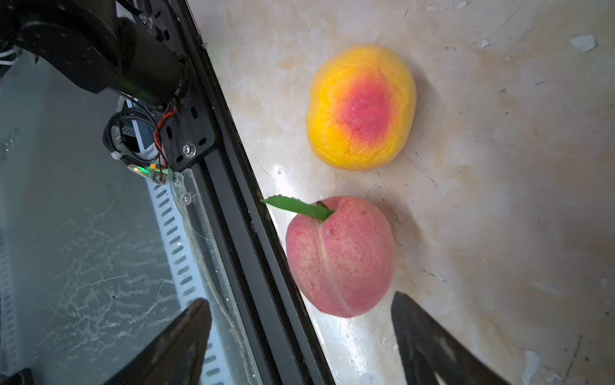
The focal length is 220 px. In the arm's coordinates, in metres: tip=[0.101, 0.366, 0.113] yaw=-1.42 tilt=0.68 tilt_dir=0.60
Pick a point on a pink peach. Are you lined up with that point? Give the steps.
Pink peach: at (339, 258)
Spot straight below the gripper: (321, 286)
Error right in the picture ≈ 0.012 m
Error up in the picture ≈ 0.016 m
Picture right, in the arm's axes = (cos(yaw), sin(yaw)) = (cos(-1.42), sin(-1.42)) = (0.150, -0.989)
Picture up, in the arm's axes = (-sin(yaw), cos(yaw)) = (0.989, 0.150)
Move = error right × picture right + error up × picture up = 0.012 × (0.150, -0.989) + 0.016 × (0.989, 0.150) = (0.018, -0.009) m
Target = tip + move = (0.101, 0.366) + (0.018, -0.009) = (0.119, 0.357) m
Distance to move = √(0.018² + (-0.009)²) = 0.02012 m
Lined up (within 0.02 m)? 0.02012 ≥ 0.02, so no
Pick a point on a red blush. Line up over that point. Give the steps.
Red blush: at (361, 108)
Spot straight below the gripper: (321, 286)
Error right in the picture ≈ 0.026 m
Error up in the picture ≈ 0.095 m
Picture right, in the arm's axes = (cos(yaw), sin(yaw)) = (cos(-1.42), sin(-1.42)) = (0.150, -0.989)
Picture up, in the arm's axes = (-sin(yaw), cos(yaw)) = (0.989, 0.150)
Move = error right × picture right + error up × picture up = 0.026 × (0.150, -0.989) + 0.095 × (0.989, 0.150) = (0.098, -0.011) m
Target = tip + move = (0.101, 0.366) + (0.098, -0.011) = (0.199, 0.355) m
Distance to move = √(0.098² + (-0.011)²) = 0.099 m
Lined up already (within 0.02 m)? 0.099 ≥ 0.02, so no
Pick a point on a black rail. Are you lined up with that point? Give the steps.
Black rail: at (252, 233)
Spot straight below the gripper: (321, 286)
Error right in the picture ≈ -0.092 m
Error up in the picture ≈ 0.023 m
Picture right, in the arm's axes = (cos(yaw), sin(yaw)) = (cos(-1.42), sin(-1.42)) = (0.150, -0.989)
Picture up, in the arm's axes = (-sin(yaw), cos(yaw)) = (0.989, 0.150)
Move = error right × picture right + error up × picture up = -0.092 × (0.150, -0.989) + 0.023 × (0.989, 0.150) = (0.009, 0.094) m
Target = tip + move = (0.101, 0.366) + (0.009, 0.094) = (0.110, 0.460) m
Distance to move = √(0.009² + 0.094²) = 0.094 m
Lined up (within 0.02 m)? 0.094 ≥ 0.02, so no
